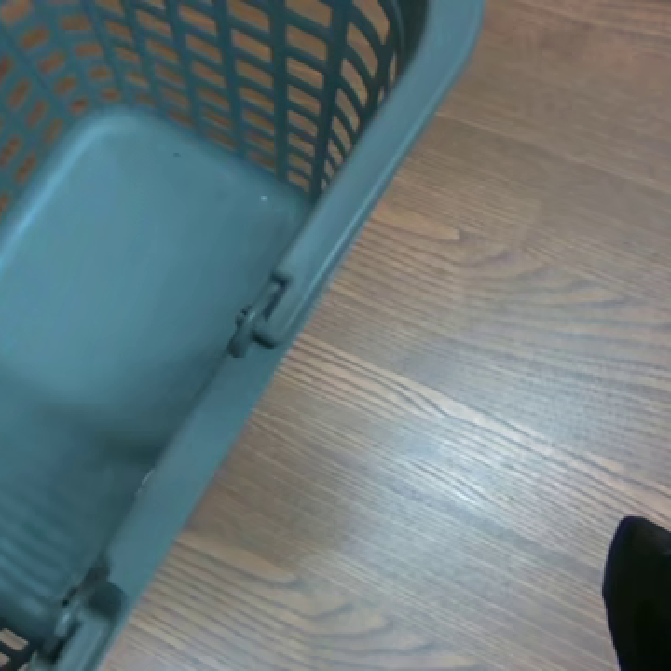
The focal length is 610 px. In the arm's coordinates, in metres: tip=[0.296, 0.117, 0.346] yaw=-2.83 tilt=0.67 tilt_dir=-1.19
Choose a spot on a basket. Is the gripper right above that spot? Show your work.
Basket: pixel (27, 198)
Spot straight below the gripper: (300, 487)
Offset right in the image ~ -0.213 m
Offset up in the image ~ 0.216 m
Image right, in the arm's axes = (cos(yaw), sin(yaw)) = (cos(-2.83), sin(-2.83)) = (-0.952, -0.307)
Image up, in the arm's axes = (-sin(yaw), cos(yaw)) = (0.307, -0.952)
Move = offset right * image right + offset up * image up = -0.213 * (-0.952, -0.307) + 0.216 * (0.307, -0.952) = (0.269, -0.140) m
Target = tip + move = (0.296, 0.117) + (0.269, -0.140) = (0.565, -0.023) m
Length of the move = sqrt(0.269**2 + (-0.140)**2) = 0.303 m
Lined up (within 0.02 m)? 0.303 >= 0.02, so no
